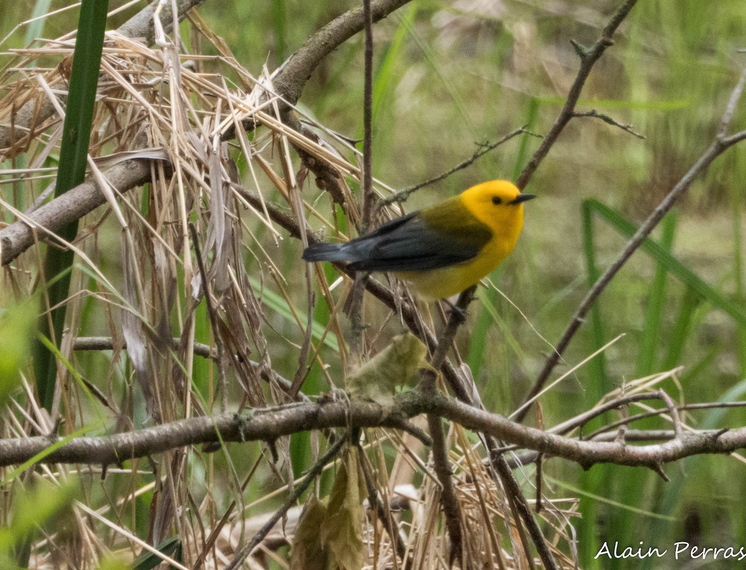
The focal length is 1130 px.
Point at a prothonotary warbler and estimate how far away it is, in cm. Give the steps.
Location: (439, 240)
Edge pixels: (303, 258), (522, 218)
Size in the image = √((522 − 303)² + (258 − 218)²) = 223 px
Physical size ≈ 13.3 cm
Depth = focal length × physical size ÷ size in the image = 1130 × 13.3 ÷ 223 = 67.4 cm
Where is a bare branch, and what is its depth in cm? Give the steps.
Location: (454, 170)
Edge pixels: (378, 207), (529, 130)
Size in the image = √((529 − 378)² + (207 − 130)²) = 169 px
Physical size ≈ 8.1 cm
Depth = focal length × physical size ÷ size in the image = 1130 × 8.1 ÷ 169 = 54.2 cm
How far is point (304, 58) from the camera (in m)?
0.62
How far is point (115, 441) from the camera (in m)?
0.42
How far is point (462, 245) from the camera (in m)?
0.68
